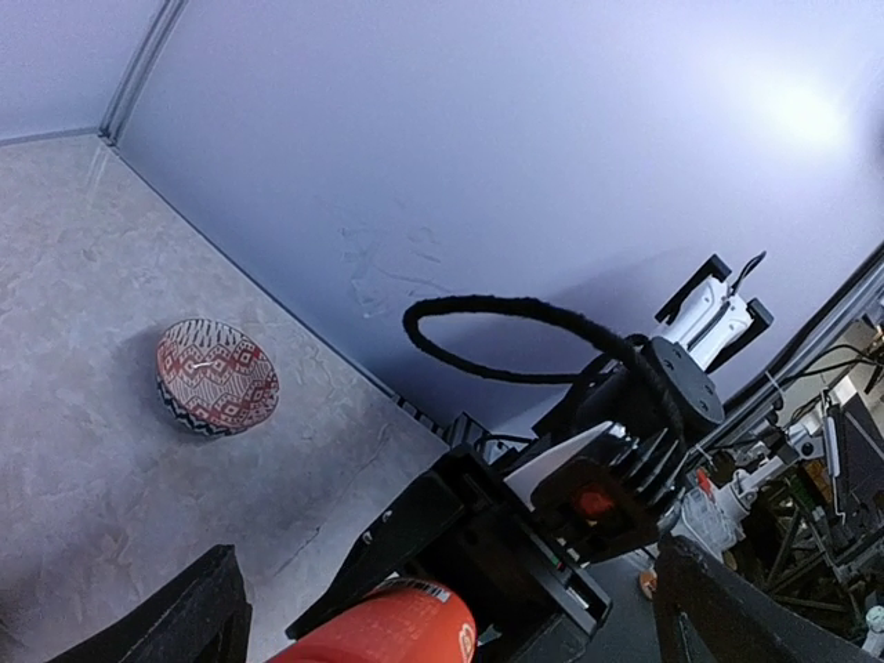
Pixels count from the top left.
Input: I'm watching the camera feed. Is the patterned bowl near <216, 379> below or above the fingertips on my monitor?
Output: Above
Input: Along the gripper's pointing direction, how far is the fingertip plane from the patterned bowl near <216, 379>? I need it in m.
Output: 0.304 metres
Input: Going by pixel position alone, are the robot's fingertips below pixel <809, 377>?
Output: Yes
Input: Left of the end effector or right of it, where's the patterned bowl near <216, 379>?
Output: Left
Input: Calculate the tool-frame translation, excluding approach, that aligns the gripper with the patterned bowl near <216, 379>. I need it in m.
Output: Left by 0.215 metres, down by 0.141 metres
